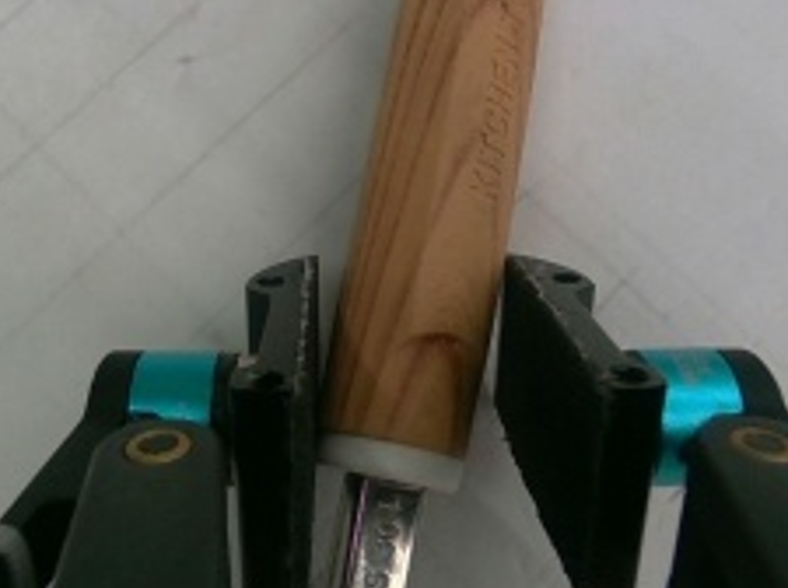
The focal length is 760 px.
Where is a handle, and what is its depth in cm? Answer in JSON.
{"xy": [429, 250], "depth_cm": 8.7}
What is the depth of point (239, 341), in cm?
10.9
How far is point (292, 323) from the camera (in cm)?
7.7
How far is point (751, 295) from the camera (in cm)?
11.1
